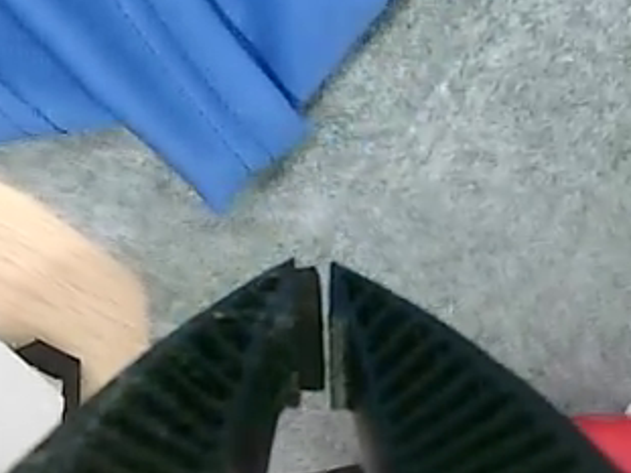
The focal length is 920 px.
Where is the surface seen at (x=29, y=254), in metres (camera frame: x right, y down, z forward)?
(-0.075, 0.004, 0.250)

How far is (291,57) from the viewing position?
0.231 metres

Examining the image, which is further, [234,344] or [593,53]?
[593,53]

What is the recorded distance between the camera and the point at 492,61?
237 millimetres

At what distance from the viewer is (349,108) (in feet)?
0.787

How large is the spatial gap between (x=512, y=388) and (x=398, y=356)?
0.017m

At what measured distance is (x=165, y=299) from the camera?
25.8 centimetres

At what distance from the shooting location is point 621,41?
0.238m

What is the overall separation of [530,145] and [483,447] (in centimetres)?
16.3

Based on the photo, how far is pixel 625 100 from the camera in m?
0.244

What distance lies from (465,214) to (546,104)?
1.48 inches

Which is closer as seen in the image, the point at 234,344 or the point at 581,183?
the point at 234,344

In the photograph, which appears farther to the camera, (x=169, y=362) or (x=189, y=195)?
(x=189, y=195)

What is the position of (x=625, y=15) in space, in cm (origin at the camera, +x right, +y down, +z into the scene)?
(8.2, -5.8, 23.5)

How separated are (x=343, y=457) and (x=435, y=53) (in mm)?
126

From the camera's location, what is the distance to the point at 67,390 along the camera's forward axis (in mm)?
260

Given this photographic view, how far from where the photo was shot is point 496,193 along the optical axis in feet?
0.829

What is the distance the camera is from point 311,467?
285mm

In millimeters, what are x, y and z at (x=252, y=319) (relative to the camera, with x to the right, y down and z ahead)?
(-8, 11, 123)

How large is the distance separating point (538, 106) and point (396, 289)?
0.214 feet

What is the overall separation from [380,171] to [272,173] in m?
0.029
